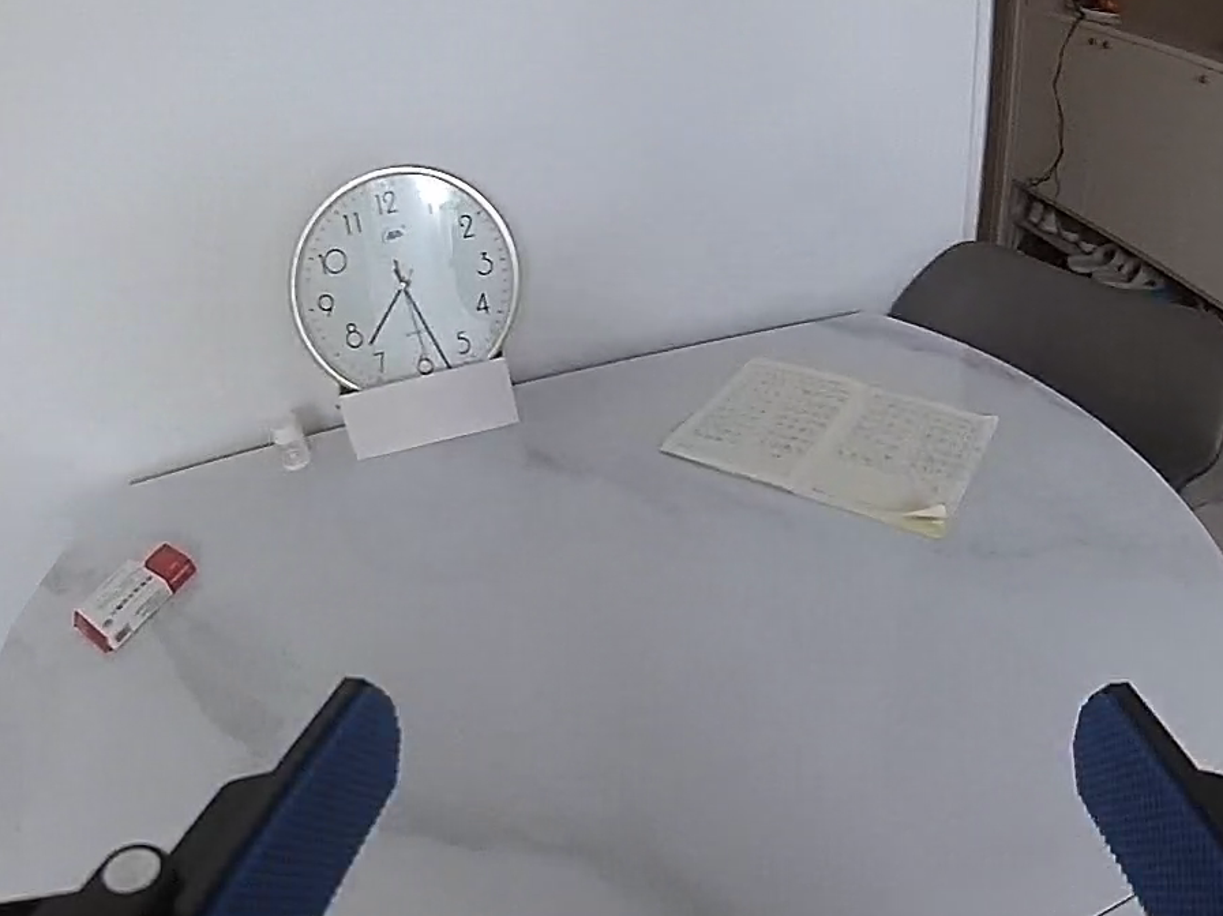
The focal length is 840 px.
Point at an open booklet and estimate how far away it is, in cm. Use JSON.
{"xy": [833, 445], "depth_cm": 86.4}
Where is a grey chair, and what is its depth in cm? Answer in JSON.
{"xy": [1079, 359], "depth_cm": 96.4}
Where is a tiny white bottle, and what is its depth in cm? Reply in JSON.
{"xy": [291, 445], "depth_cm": 85.2}
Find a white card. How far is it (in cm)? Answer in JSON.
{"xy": [431, 417], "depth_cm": 88.0}
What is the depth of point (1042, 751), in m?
0.56
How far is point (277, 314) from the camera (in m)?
0.83
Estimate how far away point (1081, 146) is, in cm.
235.9
